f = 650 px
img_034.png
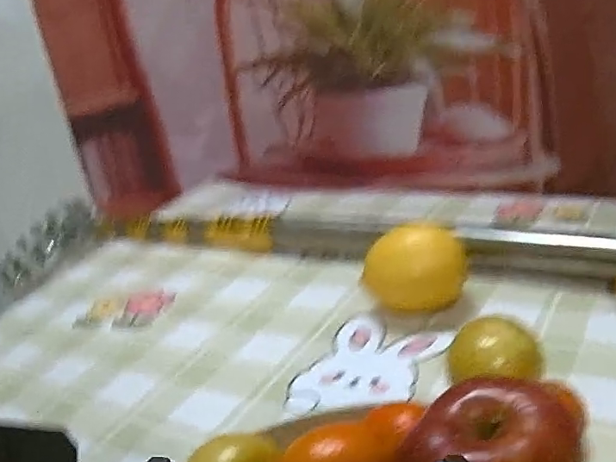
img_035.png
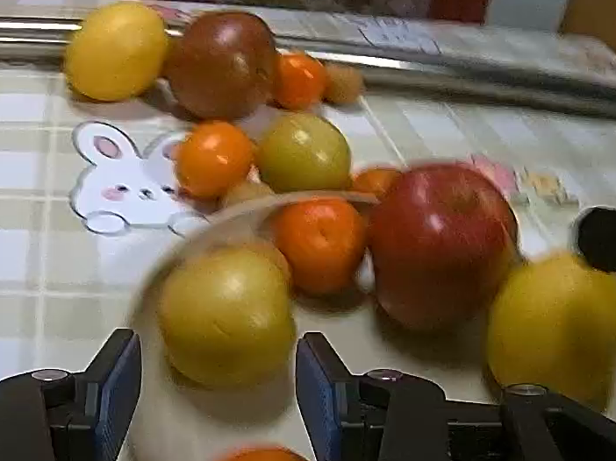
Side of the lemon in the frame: left.
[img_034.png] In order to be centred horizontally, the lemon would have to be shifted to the left.
